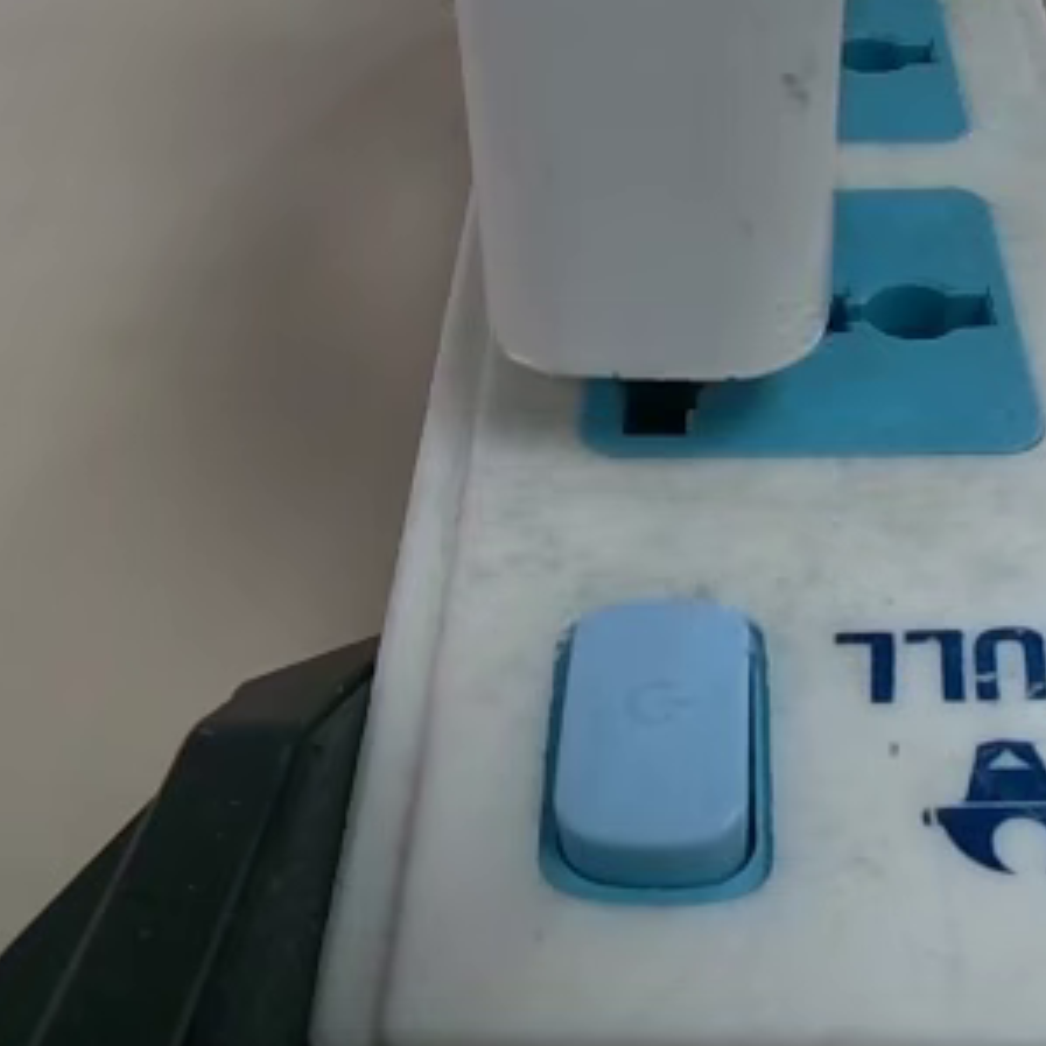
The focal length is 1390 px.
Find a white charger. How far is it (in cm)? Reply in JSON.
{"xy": [638, 57], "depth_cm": 7.4}
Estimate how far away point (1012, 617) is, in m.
0.087
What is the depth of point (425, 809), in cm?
7.8
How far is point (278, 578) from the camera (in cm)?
13.0
